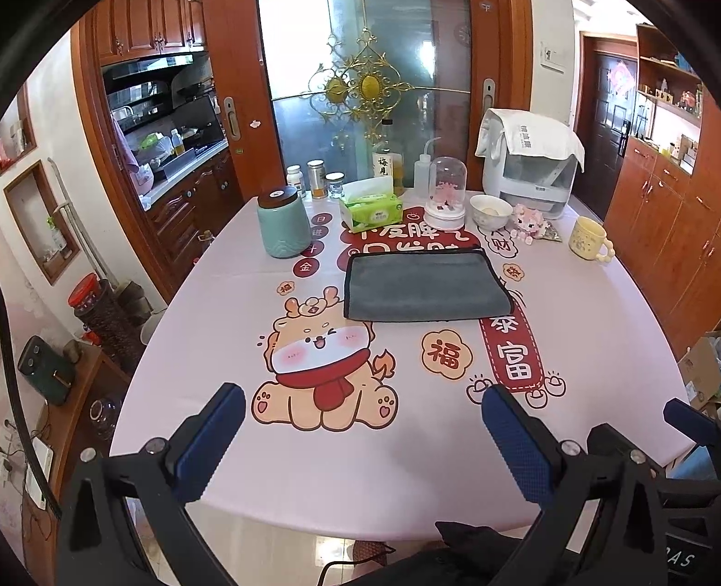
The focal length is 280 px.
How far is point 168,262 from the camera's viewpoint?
127.1 cm

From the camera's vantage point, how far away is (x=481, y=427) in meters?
0.33

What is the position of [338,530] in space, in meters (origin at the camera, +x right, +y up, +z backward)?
(-0.026, -0.278, -0.245)

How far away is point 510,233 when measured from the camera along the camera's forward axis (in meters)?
0.64

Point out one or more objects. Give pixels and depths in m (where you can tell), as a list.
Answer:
- glass dome (446, 196)
- pink toy (527, 222): 0.590 m
- green tissue pack (371, 207): 0.636 m
- white appliance (529, 166): 0.614 m
- grey towel (424, 284): 0.511 m
- white bowl (490, 212): 0.639 m

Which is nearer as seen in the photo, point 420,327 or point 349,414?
point 349,414

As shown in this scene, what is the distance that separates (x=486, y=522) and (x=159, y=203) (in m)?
1.77

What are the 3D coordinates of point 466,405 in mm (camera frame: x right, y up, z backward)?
(148, -155, -352)

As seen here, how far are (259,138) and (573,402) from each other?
1053mm

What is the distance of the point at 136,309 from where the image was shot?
4.176 ft

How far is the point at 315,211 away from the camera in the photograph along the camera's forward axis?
2.538ft

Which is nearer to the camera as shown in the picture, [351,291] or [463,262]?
[351,291]

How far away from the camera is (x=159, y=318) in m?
1.34

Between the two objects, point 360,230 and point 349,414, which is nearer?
point 349,414

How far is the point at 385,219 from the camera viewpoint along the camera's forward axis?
2.200ft

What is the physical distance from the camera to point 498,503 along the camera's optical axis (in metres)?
0.24

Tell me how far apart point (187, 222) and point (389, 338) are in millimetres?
1622

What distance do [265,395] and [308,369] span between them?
77 millimetres
